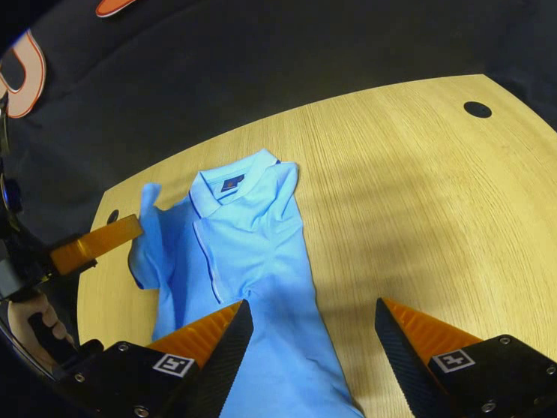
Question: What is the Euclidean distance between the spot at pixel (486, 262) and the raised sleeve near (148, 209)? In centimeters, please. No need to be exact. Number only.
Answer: 41

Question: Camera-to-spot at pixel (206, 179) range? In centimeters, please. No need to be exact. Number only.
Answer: 41

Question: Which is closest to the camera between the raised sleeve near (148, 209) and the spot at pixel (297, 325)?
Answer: spot at pixel (297, 325)

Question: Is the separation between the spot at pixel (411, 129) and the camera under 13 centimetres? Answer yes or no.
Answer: no

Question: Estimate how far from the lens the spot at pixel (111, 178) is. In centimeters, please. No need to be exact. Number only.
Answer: 58

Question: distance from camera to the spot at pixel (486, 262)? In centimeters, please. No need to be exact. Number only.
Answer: 17

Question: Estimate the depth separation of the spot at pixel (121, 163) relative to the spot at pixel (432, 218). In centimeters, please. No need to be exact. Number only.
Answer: 31

